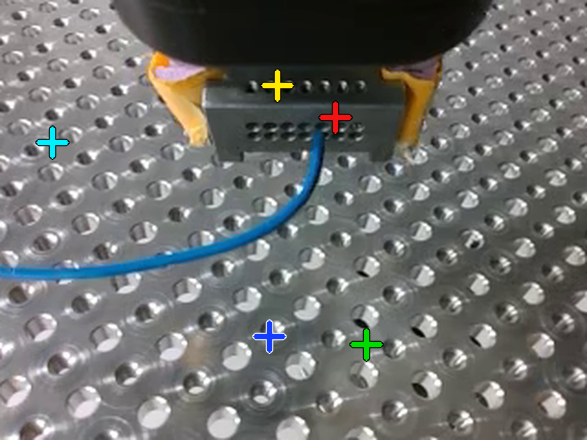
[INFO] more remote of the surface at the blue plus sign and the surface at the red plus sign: The surface at the blue plus sign.
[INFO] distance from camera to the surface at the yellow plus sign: 113 millimetres.
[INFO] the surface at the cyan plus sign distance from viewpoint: 219 millimetres.
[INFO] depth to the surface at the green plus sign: 180 millimetres.
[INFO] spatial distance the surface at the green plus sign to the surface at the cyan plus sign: 142 millimetres.
